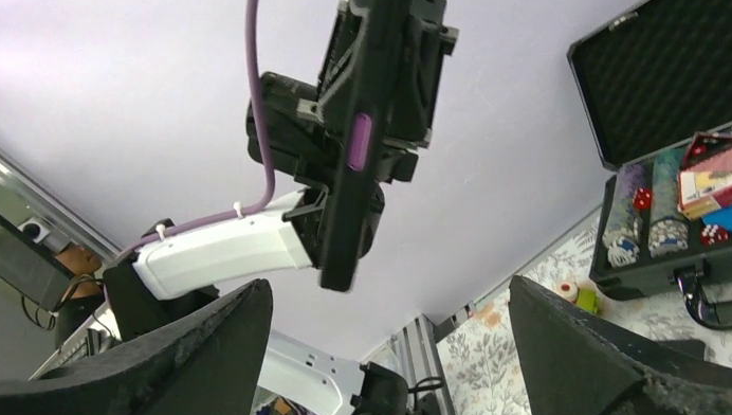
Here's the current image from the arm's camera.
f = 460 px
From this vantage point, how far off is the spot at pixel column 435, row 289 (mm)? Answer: Approximately 843 millimetres.
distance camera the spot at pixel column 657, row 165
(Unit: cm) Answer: It's about 56.1 centimetres away.
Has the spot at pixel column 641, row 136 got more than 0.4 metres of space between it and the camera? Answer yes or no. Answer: Yes
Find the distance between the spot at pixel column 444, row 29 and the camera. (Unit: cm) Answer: That's 29.8 centimetres.
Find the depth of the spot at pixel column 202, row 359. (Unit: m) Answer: I'd say 0.096 metres.
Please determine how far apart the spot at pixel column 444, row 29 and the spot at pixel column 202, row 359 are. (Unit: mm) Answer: 264 millimetres
